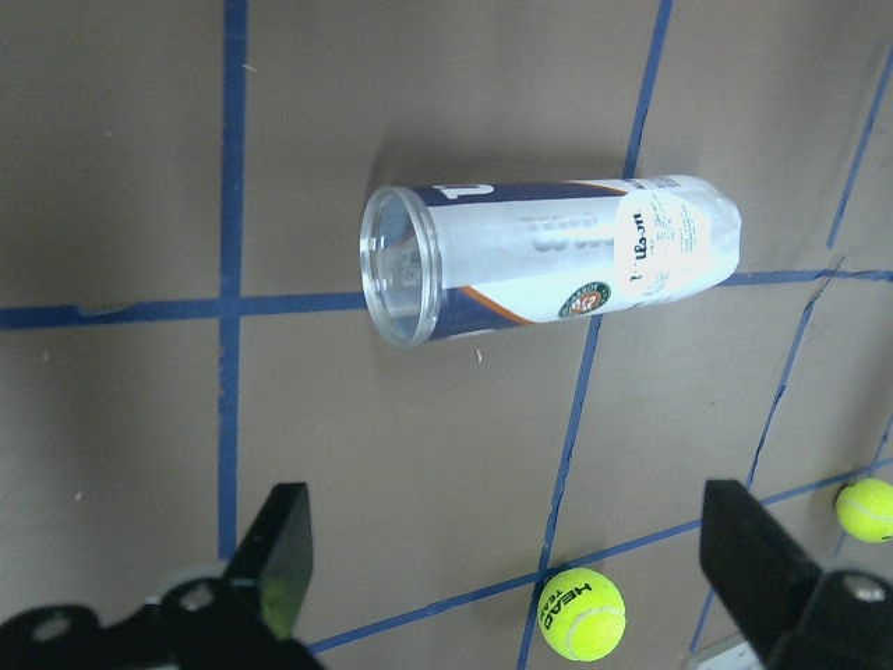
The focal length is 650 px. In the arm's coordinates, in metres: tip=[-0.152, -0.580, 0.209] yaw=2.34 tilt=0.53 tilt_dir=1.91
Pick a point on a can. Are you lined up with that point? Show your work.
Can: pixel (544, 257)
Spot straight below the gripper: (296, 265)
Gap right in the image ~ 0.102 m
Gap up in the image ~ 0.007 m
Image right, in the arm's axes = (cos(yaw), sin(yaw)) = (cos(2.34), sin(2.34)) = (-0.696, 0.718)
Image up, in the arm's axes = (-sin(yaw), cos(yaw)) = (-0.718, -0.696)
Move = gap right * image right + gap up * image up = 0.102 * (-0.696, 0.718) + 0.007 * (-0.718, -0.696) = (-0.076, 0.068) m
Target = tip + move = (-0.152, -0.580) + (-0.076, 0.068) = (-0.228, -0.512) m
Distance to move = sqrt((-0.076)**2 + 0.068**2) = 0.102 m
Lined up (within 0.02 m)? 0.102 >= 0.02, so no
